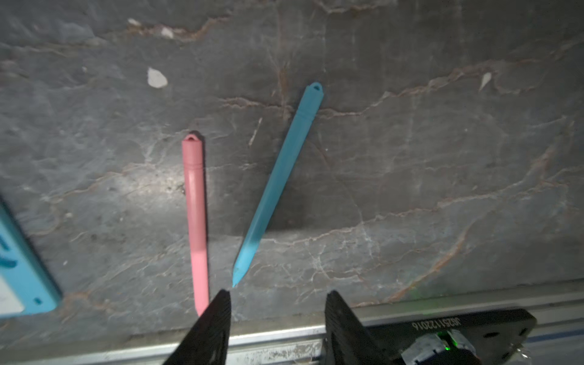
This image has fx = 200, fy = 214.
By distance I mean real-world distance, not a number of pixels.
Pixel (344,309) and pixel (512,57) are 13.9 cm apart.
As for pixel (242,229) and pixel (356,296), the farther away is pixel (356,296).
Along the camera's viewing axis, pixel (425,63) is 9.7 cm out.
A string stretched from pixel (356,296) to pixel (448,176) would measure 10.1 cm.
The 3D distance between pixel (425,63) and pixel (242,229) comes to 12.3 cm.
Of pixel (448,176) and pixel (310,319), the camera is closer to pixel (448,176).
